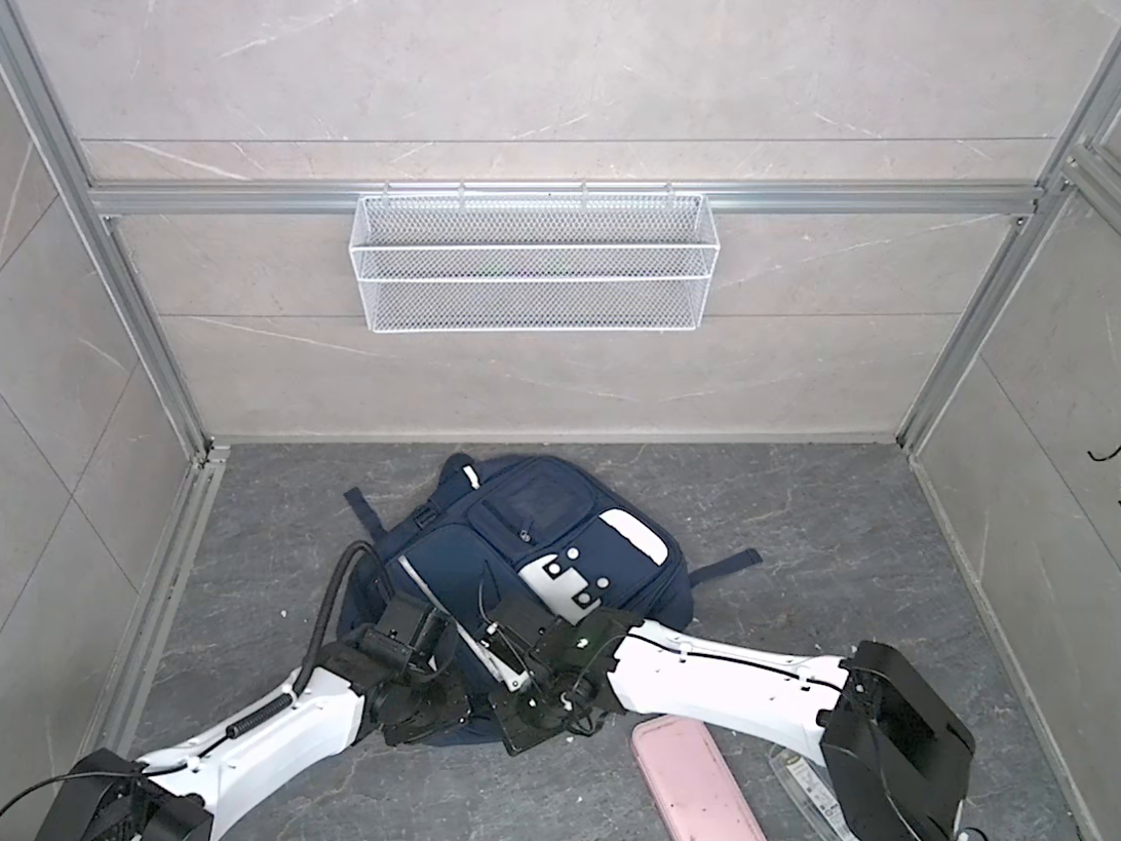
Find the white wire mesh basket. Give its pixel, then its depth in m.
(650, 267), 0.906 m
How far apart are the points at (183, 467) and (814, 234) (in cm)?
104.2
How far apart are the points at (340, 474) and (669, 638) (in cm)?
73.4
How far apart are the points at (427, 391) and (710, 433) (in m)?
0.482
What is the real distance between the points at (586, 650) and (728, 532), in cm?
56.1
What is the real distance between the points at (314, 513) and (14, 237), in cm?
50.4
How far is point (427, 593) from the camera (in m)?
0.972
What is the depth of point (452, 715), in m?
0.784
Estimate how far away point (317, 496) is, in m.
1.158
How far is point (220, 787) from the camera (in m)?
0.471
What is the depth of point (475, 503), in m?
1.074
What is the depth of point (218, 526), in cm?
112.7
